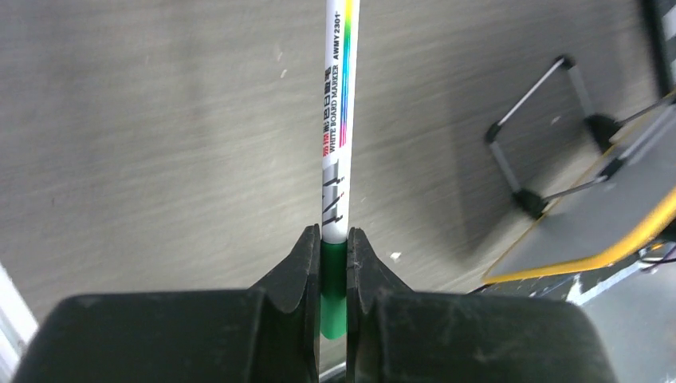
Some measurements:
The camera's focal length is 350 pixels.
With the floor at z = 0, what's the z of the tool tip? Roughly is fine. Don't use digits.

One hundred seventy-six millimetres

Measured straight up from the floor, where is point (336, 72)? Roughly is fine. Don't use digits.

Two hundred three millimetres

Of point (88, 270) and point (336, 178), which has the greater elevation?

Point (336, 178)

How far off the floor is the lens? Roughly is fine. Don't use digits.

Three hundred six millimetres

